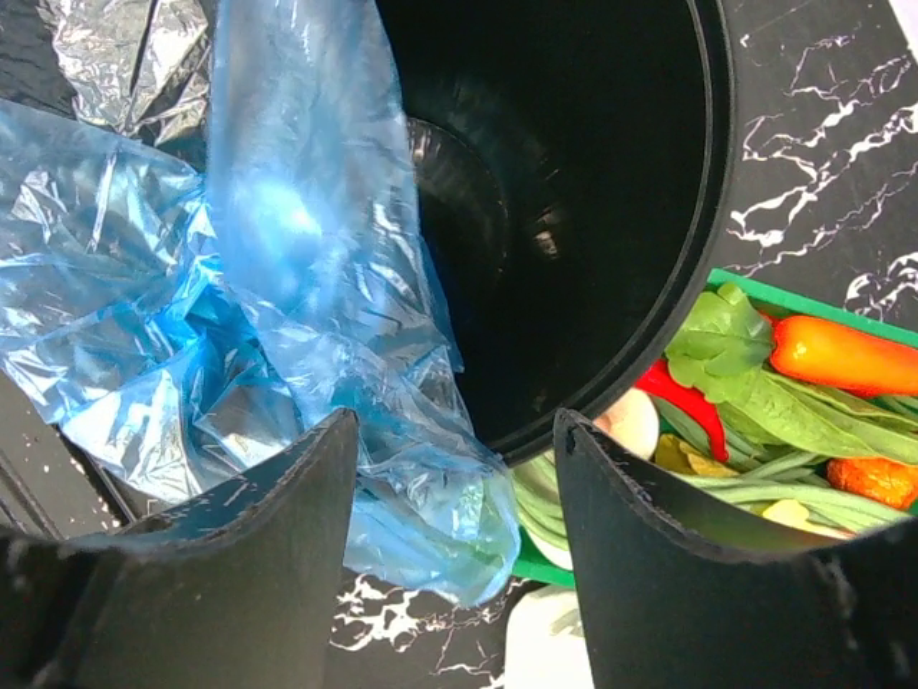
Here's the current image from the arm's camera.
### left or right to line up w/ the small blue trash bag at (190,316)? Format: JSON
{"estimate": "left"}

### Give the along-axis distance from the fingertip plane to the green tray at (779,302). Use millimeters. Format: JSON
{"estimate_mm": 202}

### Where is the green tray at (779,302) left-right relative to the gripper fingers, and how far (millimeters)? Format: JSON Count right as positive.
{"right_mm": 228}

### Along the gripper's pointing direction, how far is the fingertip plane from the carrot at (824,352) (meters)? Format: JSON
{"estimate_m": 0.167}

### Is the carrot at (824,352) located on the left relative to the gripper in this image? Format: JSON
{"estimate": false}

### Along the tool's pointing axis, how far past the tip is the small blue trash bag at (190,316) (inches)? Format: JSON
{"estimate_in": 1.3}

